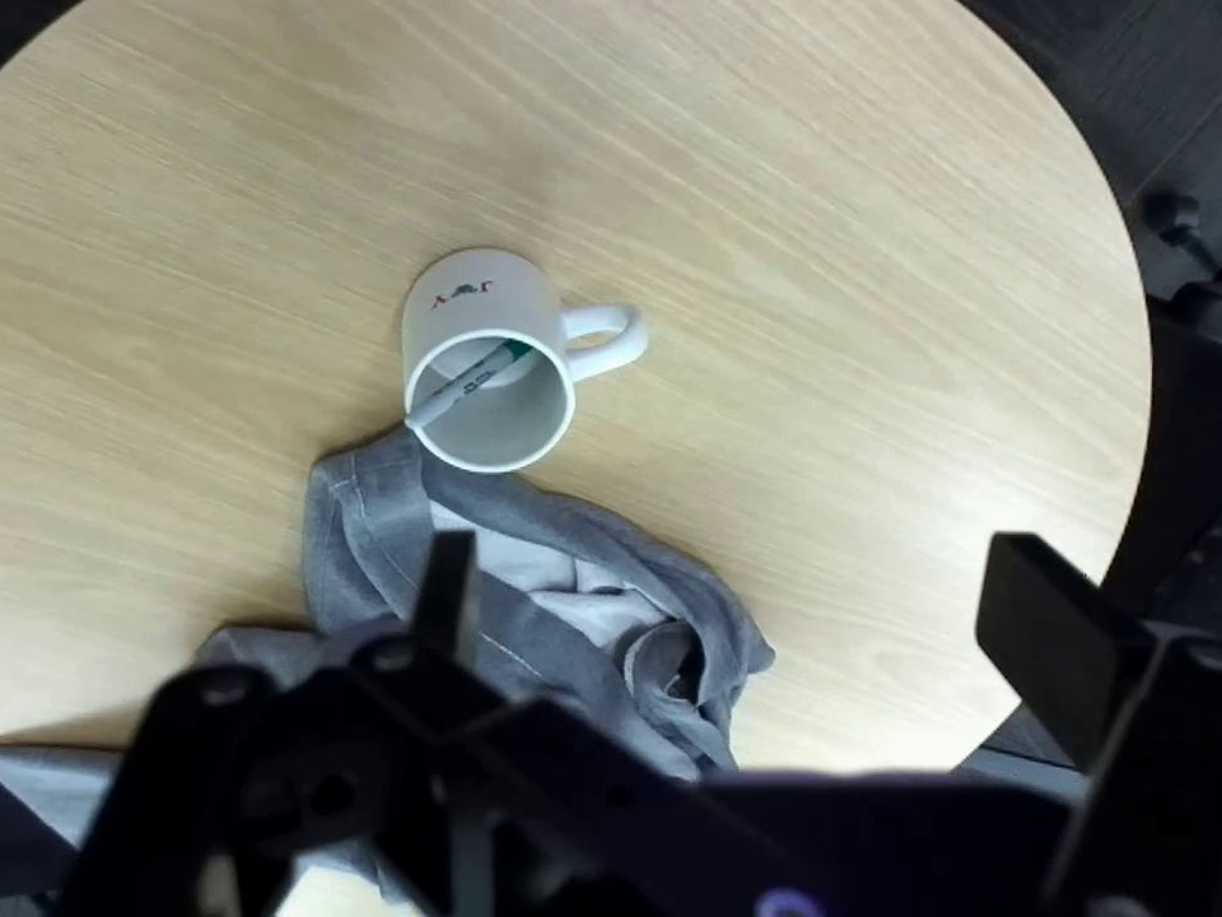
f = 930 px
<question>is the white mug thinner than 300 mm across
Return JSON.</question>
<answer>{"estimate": true}</answer>
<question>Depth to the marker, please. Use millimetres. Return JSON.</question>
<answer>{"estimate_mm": 511}</answer>
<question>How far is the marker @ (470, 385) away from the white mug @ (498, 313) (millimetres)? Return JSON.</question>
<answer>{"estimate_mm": 46}</answer>
